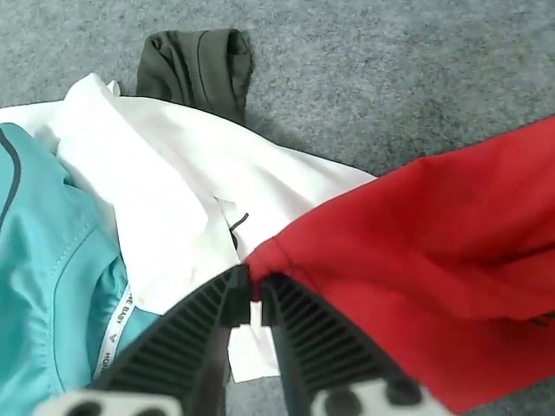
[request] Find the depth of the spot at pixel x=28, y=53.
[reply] 32.6 centimetres
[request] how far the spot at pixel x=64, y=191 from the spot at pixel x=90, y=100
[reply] 5.2 centimetres
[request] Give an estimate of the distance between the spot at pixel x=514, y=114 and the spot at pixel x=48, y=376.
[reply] 30.7 centimetres
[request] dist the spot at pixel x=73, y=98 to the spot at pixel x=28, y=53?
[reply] 15.2 centimetres
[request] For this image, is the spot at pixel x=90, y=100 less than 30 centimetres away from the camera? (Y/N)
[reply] Y
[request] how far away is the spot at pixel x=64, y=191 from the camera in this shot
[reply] 21.8 centimetres
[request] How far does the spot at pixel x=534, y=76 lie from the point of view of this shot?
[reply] 22.9 centimetres
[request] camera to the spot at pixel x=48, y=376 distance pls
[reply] 22.3 centimetres
